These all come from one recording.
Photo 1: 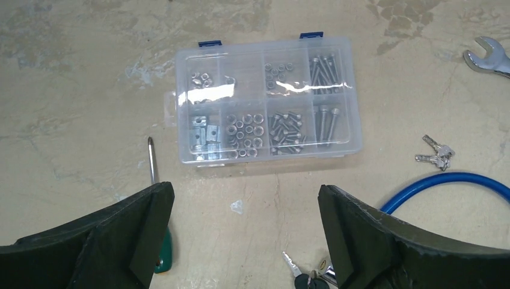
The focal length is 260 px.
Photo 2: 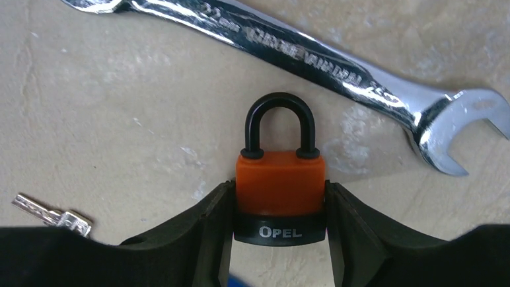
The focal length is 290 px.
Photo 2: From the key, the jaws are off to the right as seen in the photo.
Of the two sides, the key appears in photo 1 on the right.
